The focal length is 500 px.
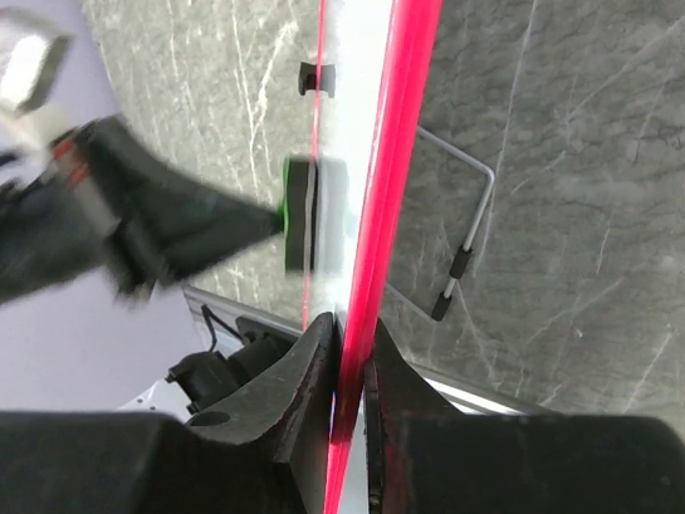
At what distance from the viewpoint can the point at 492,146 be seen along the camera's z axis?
30.8 cm

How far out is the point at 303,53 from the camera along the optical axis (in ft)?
1.325

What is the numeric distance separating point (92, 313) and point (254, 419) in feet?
2.716

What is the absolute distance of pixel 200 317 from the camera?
0.874 metres

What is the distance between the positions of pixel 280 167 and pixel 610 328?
1.086 feet

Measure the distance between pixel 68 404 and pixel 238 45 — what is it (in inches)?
25.11

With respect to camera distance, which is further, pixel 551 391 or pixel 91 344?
pixel 91 344

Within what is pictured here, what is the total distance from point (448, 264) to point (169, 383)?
1.182ft

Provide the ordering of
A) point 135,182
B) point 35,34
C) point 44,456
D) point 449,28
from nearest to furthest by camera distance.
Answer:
point 44,456
point 35,34
point 135,182
point 449,28

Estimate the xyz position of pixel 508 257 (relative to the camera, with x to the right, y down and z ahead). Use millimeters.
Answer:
(114, 0, 333)

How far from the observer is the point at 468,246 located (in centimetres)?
35.6

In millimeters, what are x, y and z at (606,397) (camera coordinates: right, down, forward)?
(176, 94, 318)

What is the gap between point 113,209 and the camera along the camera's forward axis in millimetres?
265

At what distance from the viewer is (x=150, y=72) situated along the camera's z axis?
631 mm

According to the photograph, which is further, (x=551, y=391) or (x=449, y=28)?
(x=551, y=391)

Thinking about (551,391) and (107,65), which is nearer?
(551,391)

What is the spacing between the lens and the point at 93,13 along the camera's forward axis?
27.03 inches

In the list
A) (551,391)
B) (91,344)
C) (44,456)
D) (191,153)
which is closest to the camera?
(44,456)

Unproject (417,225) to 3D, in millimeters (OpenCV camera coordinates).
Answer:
(59, -25, 386)

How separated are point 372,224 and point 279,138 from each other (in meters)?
0.407

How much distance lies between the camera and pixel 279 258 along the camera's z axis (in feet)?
1.904

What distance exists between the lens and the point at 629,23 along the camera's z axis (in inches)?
8.90

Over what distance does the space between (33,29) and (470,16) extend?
0.224 meters
